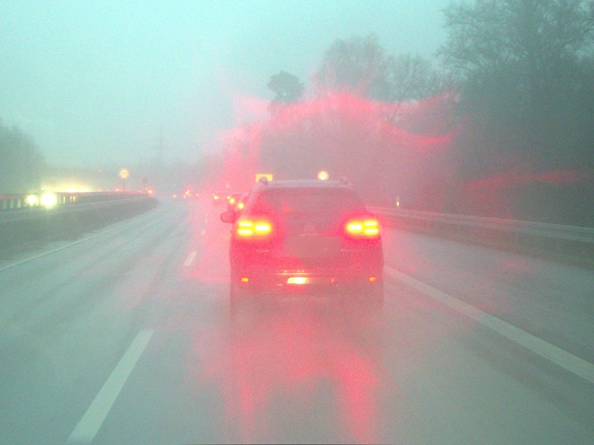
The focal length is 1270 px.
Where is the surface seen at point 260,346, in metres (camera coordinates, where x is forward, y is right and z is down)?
(13.63, -0.40, 1.32)

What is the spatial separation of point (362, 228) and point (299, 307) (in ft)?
3.50

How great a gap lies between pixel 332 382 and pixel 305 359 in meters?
0.39

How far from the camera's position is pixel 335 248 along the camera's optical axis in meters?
13.6

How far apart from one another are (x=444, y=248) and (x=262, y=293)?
2008 millimetres

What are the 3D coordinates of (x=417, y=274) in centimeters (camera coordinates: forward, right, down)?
(1363, 129, 56)

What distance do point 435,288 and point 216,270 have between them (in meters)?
2.38

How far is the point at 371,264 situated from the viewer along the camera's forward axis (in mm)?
13741

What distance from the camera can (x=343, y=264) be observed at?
536 inches

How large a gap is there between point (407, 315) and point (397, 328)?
181mm

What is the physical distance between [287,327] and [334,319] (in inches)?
20.0

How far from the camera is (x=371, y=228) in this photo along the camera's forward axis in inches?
536

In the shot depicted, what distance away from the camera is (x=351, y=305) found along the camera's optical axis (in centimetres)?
1360

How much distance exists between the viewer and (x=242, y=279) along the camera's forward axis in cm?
1365

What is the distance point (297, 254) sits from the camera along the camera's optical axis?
13.6 meters

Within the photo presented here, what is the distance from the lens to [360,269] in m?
13.7

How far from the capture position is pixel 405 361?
1369cm

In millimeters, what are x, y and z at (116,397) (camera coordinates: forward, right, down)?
(9666, -1371, 1325)
